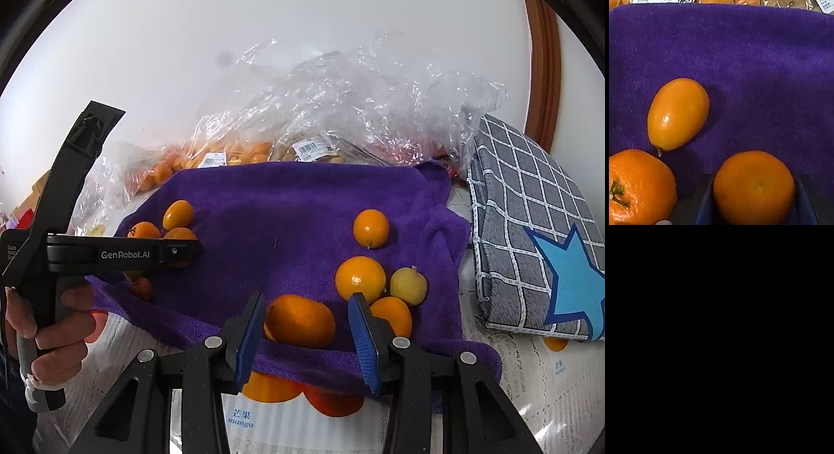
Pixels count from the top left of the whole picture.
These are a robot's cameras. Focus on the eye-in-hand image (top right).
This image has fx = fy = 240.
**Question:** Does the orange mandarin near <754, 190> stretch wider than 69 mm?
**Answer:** no

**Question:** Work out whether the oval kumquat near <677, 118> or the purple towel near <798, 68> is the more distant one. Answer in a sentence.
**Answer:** The purple towel is the more distant one.

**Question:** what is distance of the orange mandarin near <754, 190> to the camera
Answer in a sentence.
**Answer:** It's 99 mm away.

